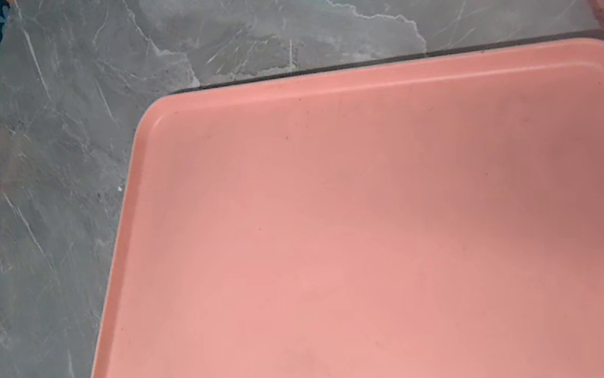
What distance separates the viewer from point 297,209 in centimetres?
34.9

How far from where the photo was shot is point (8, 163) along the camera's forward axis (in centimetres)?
59.4

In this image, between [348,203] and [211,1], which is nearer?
[348,203]

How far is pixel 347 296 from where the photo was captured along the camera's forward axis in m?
0.313

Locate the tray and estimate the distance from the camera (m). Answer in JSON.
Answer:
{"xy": [368, 266], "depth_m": 0.309}

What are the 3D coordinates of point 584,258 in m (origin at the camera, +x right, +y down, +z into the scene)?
(0.141, 0.033, 0.245)

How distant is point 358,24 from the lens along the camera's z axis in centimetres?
36.0

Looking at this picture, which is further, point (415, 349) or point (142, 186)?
point (142, 186)

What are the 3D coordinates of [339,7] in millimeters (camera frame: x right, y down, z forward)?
(28, -121, 372)

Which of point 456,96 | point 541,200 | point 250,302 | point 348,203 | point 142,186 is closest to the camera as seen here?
point 541,200

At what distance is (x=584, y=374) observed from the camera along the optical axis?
233mm

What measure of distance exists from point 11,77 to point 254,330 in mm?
486

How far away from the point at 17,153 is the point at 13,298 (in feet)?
0.517

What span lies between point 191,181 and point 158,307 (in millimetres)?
99

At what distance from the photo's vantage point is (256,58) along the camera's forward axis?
1.337 ft

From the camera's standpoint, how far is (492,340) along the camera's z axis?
259mm

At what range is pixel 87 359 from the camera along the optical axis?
0.442 metres

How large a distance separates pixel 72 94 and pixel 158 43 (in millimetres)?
131
